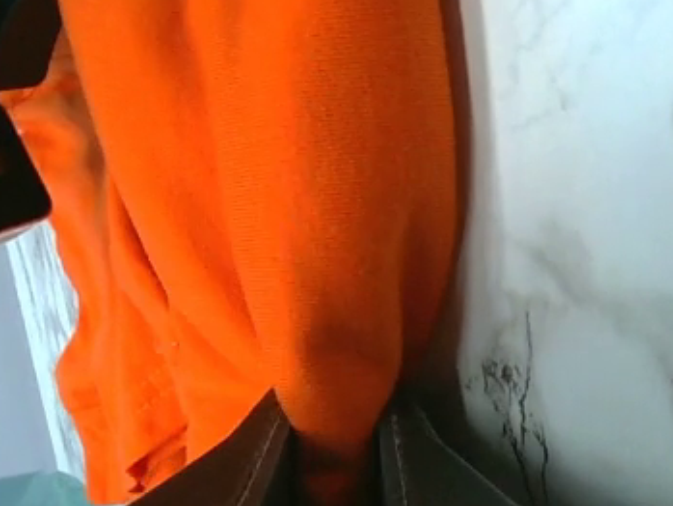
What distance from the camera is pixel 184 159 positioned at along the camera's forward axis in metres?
0.15

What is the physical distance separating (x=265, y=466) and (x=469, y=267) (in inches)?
1.92

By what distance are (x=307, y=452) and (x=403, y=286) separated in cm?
3.1

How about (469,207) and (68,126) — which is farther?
(68,126)

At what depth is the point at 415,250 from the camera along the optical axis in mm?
122

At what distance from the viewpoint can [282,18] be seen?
11.5cm

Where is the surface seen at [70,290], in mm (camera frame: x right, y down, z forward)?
(-147, 22, 427)

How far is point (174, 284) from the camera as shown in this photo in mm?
165

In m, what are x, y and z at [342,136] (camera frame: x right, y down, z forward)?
(0.001, -0.017, 0.113)

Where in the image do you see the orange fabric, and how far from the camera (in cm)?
[315, 215], 11.5 cm

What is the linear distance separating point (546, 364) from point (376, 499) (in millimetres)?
37

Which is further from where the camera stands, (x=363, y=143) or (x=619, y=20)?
(x=363, y=143)

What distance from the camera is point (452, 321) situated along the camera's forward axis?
0.13 m

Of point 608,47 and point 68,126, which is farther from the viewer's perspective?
point 68,126

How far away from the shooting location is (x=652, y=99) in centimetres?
8.9

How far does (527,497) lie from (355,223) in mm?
54

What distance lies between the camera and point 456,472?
0.09 m

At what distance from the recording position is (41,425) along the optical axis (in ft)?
2.25
